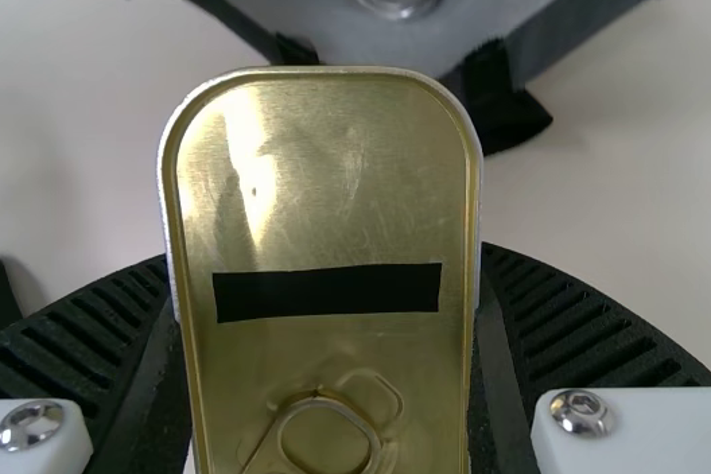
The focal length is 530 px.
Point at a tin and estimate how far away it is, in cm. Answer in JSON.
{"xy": [318, 187], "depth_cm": 9.2}
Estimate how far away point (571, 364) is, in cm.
7.9
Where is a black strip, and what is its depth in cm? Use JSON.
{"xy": [364, 288], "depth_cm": 9.5}
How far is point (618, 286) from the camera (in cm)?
26.7
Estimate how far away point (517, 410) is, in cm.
7.2
